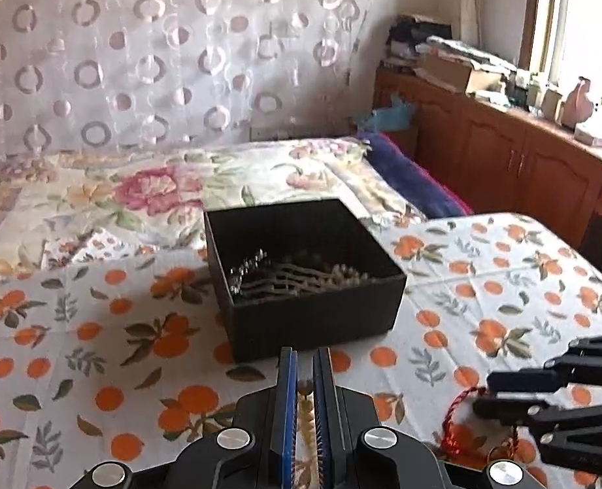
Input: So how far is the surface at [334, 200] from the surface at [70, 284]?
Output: around 0.261 meters
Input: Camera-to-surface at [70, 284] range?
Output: around 0.329 meters
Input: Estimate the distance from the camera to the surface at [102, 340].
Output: around 0.279 meters
